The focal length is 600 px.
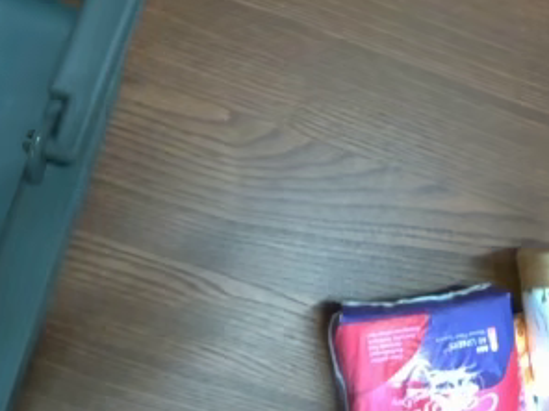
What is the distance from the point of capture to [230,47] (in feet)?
1.561

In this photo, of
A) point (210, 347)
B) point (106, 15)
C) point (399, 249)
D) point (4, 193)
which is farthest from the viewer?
point (399, 249)

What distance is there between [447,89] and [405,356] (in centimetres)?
22.8

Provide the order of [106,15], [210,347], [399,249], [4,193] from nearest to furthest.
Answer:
[106,15]
[4,193]
[210,347]
[399,249]

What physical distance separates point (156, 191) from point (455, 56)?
274 millimetres

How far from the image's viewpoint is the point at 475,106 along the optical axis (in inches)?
19.87

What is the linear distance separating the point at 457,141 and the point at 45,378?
1.200ft

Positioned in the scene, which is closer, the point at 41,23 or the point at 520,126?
the point at 41,23

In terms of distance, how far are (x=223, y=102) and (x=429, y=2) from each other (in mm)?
200

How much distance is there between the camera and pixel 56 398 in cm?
42.6

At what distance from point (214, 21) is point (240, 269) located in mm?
197

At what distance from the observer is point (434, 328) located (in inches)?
16.44

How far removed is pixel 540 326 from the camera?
43.9 centimetres

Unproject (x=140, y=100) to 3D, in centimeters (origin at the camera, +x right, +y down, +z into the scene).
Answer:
(-10.2, -8.0, 45.9)

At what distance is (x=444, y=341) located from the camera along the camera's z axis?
1.366ft

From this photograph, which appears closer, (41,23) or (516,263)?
(41,23)

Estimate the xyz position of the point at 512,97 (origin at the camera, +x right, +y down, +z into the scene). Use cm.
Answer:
(20.5, -9.3, 51.2)

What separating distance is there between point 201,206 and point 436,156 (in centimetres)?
19.7

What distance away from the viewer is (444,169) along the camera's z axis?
494 millimetres

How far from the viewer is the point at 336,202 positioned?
1.560ft

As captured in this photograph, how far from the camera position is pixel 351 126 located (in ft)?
1.590

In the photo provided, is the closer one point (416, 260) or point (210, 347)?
point (210, 347)

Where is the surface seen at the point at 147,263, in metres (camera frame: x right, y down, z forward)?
(-0.093, 0.043, 0.447)
